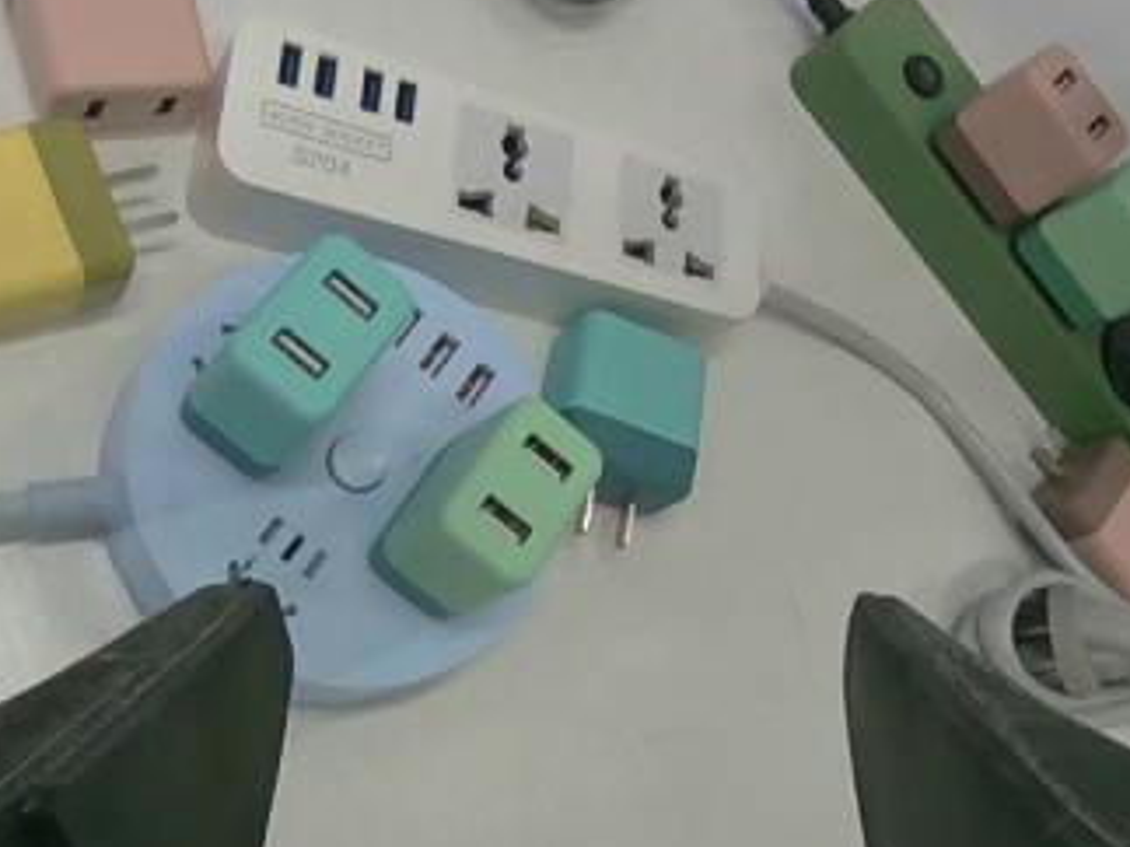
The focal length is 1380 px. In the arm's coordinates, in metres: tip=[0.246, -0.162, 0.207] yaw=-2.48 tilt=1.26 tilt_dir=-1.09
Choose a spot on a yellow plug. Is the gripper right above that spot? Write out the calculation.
Yellow plug: at (8, 222)
Spot straight below the gripper: (181, 767)
Error right in the image ≈ -0.055 m
Error up in the image ≈ 0.113 m
Image right, in the arm's axes = (cos(yaw), sin(yaw)) = (cos(-2.48), sin(-2.48)) = (-0.789, -0.614)
Image up, in the arm's axes = (-sin(yaw), cos(yaw)) = (0.614, -0.789)
Move = error right × image right + error up × image up = -0.055 × (-0.789, -0.614) + 0.113 × (0.614, -0.789) = (0.113, -0.055) m
New position = tip + move = (0.246, -0.162) + (0.113, -0.055) = (0.359, -0.217) m
Length of the move = √(0.113² + (-0.055)²) = 0.126 m
Lined up (within 0.02 m)? 0.126 ≥ 0.02, so no
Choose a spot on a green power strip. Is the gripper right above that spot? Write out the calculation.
Green power strip: at (879, 82)
Spot straight below the gripper: (181, 767)
Error right in the image ≈ 0.193 m
Error up in the image ≈ 0.227 m
Image right, in the arm's axes = (cos(yaw), sin(yaw)) = (cos(-2.48), sin(-2.48)) = (-0.789, -0.614)
Image up, in the arm's axes = (-sin(yaw), cos(yaw)) = (0.614, -0.789)
Move = error right × image right + error up × image up = 0.193 × (-0.789, -0.614) + 0.227 × (0.614, -0.789) = (-0.013, -0.298) m
New position = tip + move = (0.246, -0.162) + (-0.013, -0.298) = (0.233, -0.460) m
Length of the move = √((-0.013)² + (-0.298)²) = 0.298 m
Lined up (within 0.02 m)? 0.298 ≥ 0.02, so no
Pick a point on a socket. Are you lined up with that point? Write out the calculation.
Socket: at (537, 211)
Spot straight below the gripper: (181, 767)
Error right in the image ≈ 0.071 m
Error up in the image ≈ 0.146 m
Image right, in the arm's axes = (cos(yaw), sin(yaw)) = (cos(-2.48), sin(-2.48)) = (-0.789, -0.614)
Image up, in the arm's axes = (-sin(yaw), cos(yaw)) = (0.614, -0.789)
Move = error right × image right + error up × image up = 0.071 × (-0.789, -0.614) + 0.146 × (0.614, -0.789) = (0.034, -0.159) m
New position = tip + move = (0.246, -0.162) + (0.034, -0.159) = (0.280, -0.321) m
Length of the move = √(0.034² + (-0.159)²) = 0.163 m
Lined up (within 0.02 m)? 0.163 ≥ 0.02, so no
